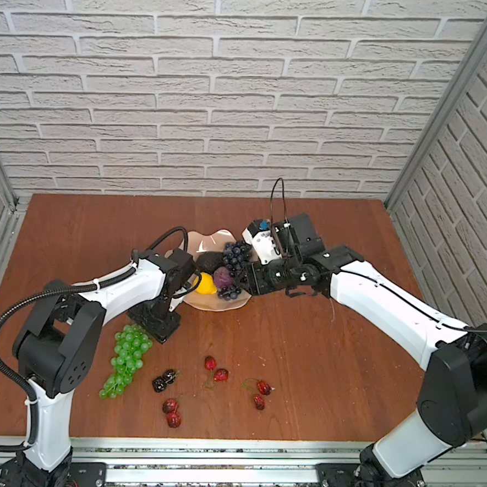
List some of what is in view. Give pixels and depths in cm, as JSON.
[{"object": "purple fake fig", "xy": [222, 277], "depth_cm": 100.1}, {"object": "black fake berry pair", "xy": [159, 383], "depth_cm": 86.0}]
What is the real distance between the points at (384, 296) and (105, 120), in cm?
81.7
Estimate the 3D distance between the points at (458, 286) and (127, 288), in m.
0.853
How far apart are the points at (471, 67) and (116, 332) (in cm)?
102.3
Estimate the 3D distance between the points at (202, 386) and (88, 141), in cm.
71.9
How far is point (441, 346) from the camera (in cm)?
47.2
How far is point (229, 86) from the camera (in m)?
0.999
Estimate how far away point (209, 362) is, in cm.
89.8
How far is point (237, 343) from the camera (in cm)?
95.1
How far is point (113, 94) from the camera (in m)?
1.014
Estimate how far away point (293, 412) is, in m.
0.849
